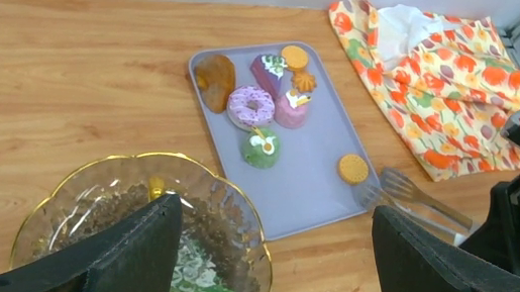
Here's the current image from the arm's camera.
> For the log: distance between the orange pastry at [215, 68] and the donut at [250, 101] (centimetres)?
~8.0cm
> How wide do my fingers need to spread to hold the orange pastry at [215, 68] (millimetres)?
~54mm
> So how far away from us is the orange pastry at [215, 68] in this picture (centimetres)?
~65.0cm
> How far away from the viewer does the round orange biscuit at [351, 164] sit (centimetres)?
~64.4cm
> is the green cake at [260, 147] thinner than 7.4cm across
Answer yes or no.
Yes
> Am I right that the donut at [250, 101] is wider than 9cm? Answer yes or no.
No
